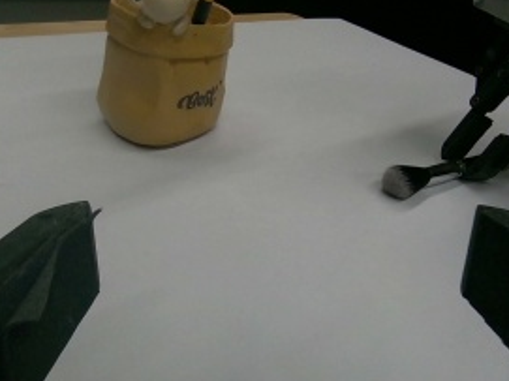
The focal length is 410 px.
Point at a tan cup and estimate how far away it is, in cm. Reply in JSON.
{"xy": [162, 77], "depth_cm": 23.6}
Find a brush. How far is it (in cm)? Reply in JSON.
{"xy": [406, 177], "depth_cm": 26.4}
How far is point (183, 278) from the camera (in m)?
0.186
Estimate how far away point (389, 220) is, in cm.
25.0
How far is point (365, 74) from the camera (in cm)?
46.0
